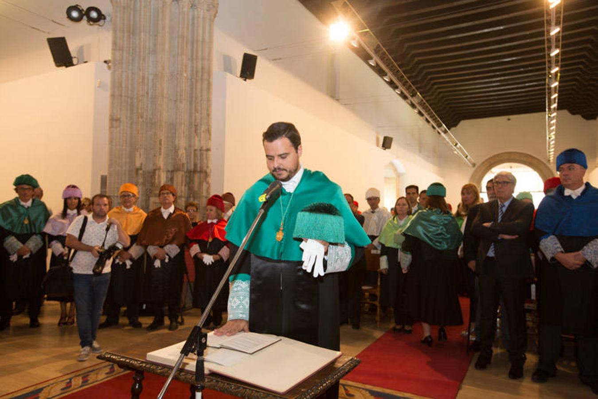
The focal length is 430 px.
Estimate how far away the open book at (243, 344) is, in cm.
170.1
